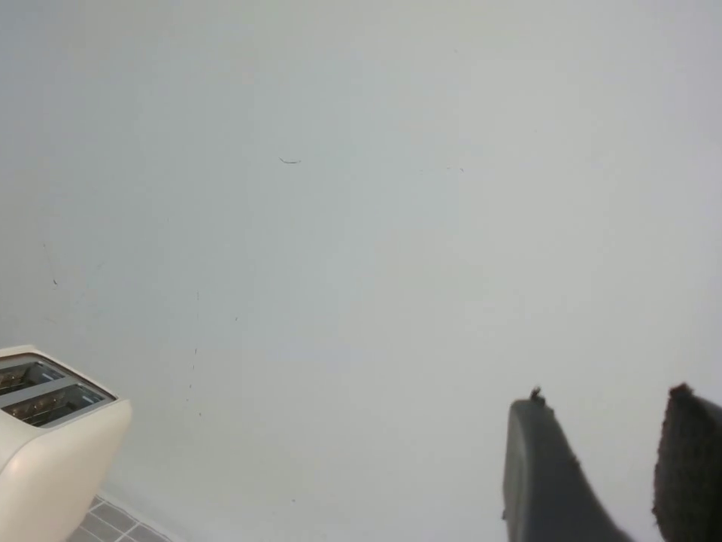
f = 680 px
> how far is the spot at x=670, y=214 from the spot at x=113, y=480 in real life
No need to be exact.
28 in.
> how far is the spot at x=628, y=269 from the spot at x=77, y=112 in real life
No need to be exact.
26 in.
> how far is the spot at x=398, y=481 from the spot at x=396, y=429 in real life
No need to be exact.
2 in.
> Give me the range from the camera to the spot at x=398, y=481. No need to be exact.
31 in.
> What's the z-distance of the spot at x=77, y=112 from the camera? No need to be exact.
33 in.
